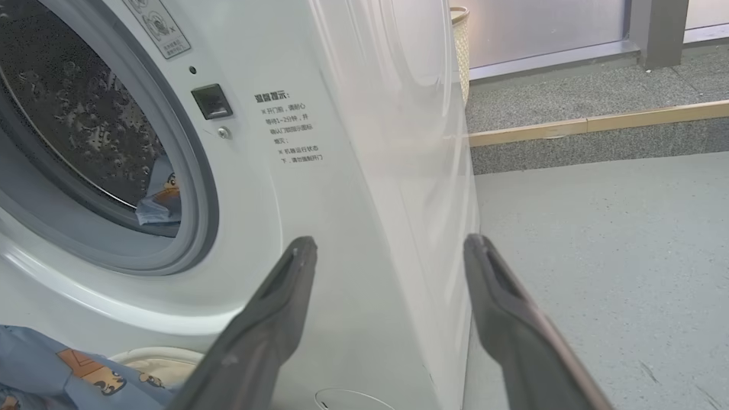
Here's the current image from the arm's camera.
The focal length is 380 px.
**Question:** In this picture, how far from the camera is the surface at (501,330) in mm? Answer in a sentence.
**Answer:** The camera is 82 mm from the surface at (501,330).

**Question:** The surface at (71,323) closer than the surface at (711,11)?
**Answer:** Yes

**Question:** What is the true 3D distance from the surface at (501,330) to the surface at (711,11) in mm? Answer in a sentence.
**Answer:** It comes to 1174 mm.

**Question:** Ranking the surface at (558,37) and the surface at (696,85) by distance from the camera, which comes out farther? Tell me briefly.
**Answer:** the surface at (558,37)

